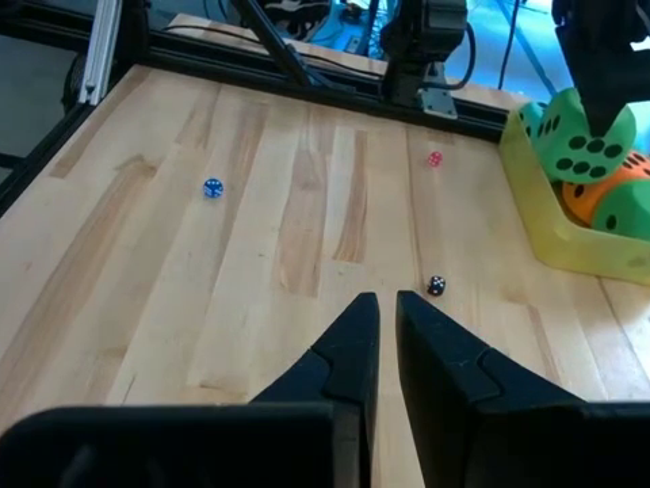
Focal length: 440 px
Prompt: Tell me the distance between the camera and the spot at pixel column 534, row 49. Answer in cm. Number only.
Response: 344.0

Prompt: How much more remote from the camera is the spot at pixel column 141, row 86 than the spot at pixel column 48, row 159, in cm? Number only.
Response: 11.7

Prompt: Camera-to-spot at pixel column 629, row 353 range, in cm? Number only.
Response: 40.3

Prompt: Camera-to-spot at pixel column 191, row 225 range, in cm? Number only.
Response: 41.8

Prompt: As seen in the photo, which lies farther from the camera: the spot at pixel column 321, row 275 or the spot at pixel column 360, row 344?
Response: spot at pixel column 321, row 275

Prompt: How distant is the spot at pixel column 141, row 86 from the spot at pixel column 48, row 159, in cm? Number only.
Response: 16.8

